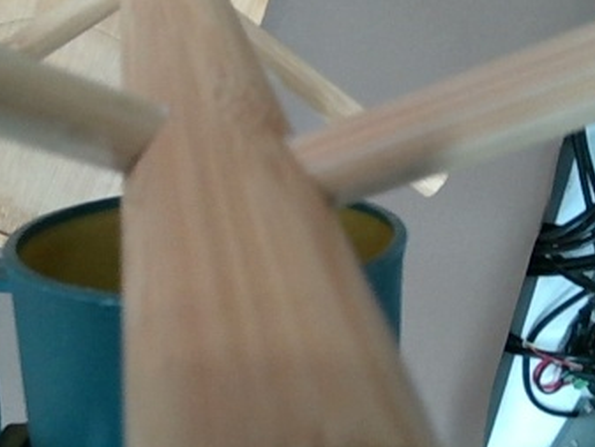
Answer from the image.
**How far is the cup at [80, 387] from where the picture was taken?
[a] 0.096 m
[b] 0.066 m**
[a]

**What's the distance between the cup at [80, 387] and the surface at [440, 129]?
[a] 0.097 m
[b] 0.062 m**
[b]

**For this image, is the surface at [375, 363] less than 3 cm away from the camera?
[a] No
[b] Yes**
[a]

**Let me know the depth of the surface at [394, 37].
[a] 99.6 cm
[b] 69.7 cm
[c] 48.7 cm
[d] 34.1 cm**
[d]

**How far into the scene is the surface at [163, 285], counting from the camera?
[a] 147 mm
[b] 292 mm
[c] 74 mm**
[c]

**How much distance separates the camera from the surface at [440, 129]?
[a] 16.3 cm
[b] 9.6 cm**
[b]

